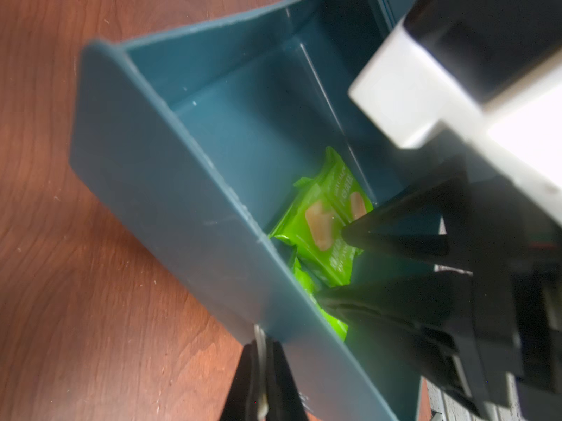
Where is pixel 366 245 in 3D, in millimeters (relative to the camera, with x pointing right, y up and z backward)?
(55, -22, -158)

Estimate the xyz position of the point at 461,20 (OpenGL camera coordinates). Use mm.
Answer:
(46, 46, -65)

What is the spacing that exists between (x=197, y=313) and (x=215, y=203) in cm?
14.0

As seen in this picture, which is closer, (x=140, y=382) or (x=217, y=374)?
(x=140, y=382)

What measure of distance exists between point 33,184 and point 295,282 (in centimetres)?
15.1

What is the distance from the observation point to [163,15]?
0.21 m

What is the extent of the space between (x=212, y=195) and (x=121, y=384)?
14.0 centimetres

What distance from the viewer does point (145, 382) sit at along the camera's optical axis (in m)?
0.14

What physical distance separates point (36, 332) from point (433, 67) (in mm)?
193

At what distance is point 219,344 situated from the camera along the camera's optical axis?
0.592 ft

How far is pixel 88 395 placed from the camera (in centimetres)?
11.7

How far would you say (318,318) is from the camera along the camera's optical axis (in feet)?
0.24

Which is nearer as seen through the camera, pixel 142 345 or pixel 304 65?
pixel 142 345

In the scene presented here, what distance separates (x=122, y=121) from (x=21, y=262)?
0.11 m

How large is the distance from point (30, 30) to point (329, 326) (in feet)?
0.73

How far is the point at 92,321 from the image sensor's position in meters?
0.12

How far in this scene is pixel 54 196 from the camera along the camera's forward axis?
12.5 centimetres

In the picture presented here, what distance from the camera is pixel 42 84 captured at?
0.13 metres

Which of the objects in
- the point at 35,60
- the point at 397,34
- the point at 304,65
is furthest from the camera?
the point at 304,65

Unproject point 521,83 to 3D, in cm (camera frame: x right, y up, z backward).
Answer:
(5.8, 2.9, -6.2)

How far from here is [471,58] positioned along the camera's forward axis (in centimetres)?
6.7

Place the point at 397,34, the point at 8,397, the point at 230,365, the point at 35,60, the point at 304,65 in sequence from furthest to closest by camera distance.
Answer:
the point at 304,65
the point at 230,365
the point at 35,60
the point at 8,397
the point at 397,34

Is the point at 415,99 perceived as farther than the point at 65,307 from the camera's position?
No
